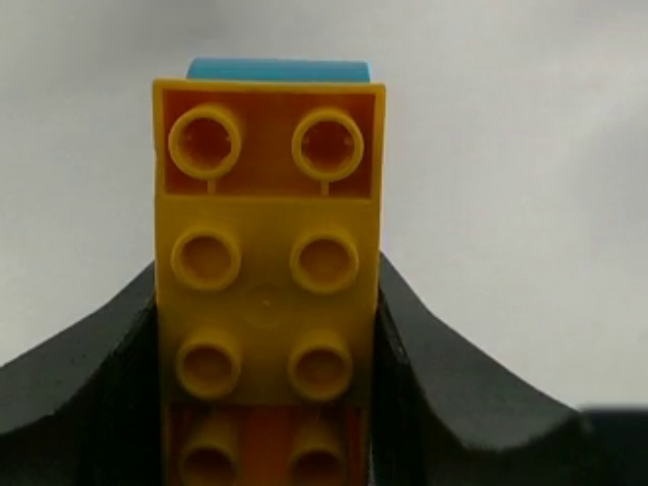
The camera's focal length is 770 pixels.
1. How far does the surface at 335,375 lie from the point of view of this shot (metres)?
0.113
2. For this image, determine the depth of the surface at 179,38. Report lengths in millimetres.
252
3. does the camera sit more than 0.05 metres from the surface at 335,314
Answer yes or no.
Yes
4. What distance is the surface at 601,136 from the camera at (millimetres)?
359
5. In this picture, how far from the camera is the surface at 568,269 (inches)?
14.6
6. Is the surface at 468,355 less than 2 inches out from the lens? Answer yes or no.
No
